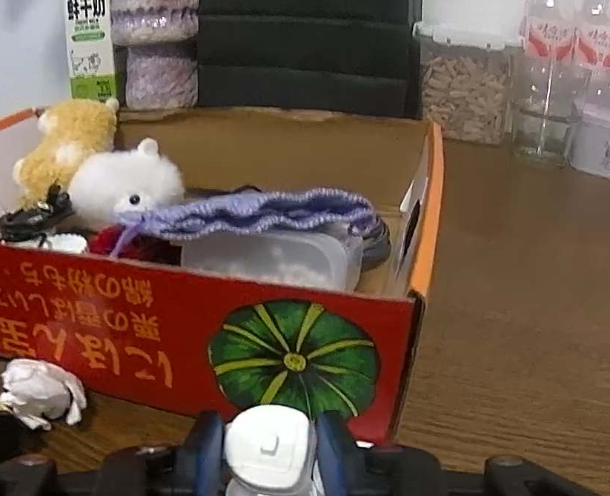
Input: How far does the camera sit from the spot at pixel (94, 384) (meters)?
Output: Around 0.216 meters.
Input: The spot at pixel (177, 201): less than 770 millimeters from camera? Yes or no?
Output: yes
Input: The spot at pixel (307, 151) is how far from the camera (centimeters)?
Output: That's 38.9 centimeters.
